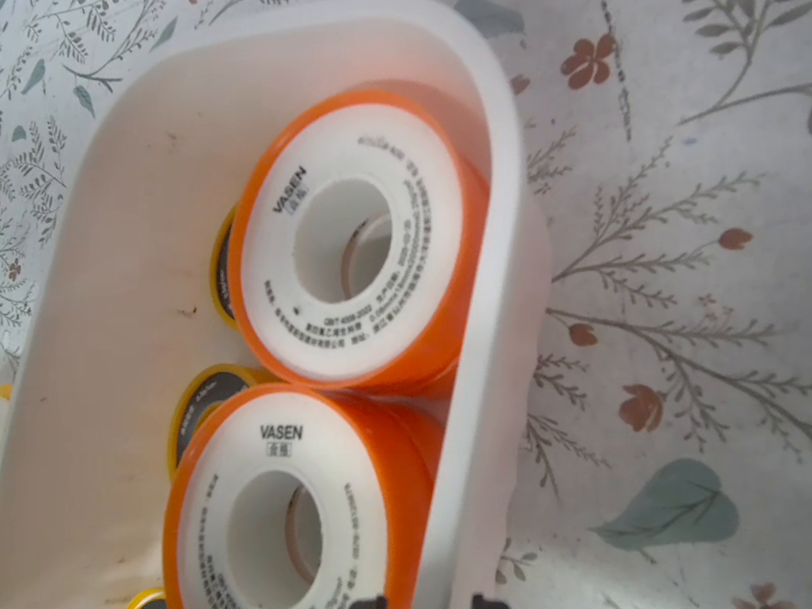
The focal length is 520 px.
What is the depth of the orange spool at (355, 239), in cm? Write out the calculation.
Actual span ~ 7.1 cm
Opposite edges: (326, 389), (384, 92)
Apparent span = sqrt((384 - 326)**2 + (389 - 92)**2) = 303 px
Depth = focal length * actual span / apparent span = 520 * 7.1 / 303 = 12.2 cm
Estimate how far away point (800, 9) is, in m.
0.135
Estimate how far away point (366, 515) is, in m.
0.114
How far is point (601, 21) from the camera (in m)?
0.162
